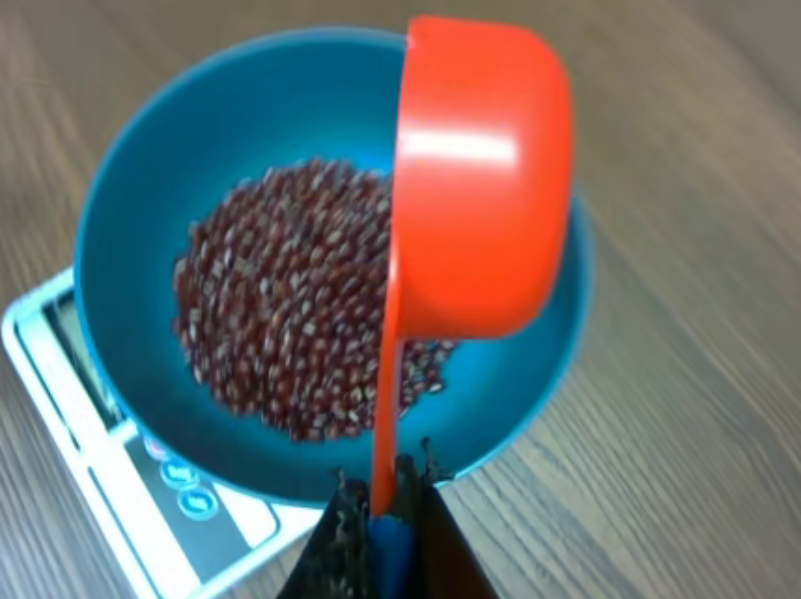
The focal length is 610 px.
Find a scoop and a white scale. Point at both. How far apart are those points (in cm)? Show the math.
Scoop: pixel (486, 116), depth ≈ 9.6 cm
White scale: pixel (191, 530), depth ≈ 24.4 cm
Offset across the image ≈ 15.9 cm
Depth offset = 24.4 - 9.6 = 14.8 cm
Straight-line distance = √(offset across the image² + depth offset²) = √(15.9² + 14.8²) = 21.7 cm
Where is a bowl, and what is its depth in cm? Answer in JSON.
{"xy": [286, 99], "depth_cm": 24.5}
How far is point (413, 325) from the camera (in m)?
0.107
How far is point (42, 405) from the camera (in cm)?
25.8
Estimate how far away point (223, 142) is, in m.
0.245
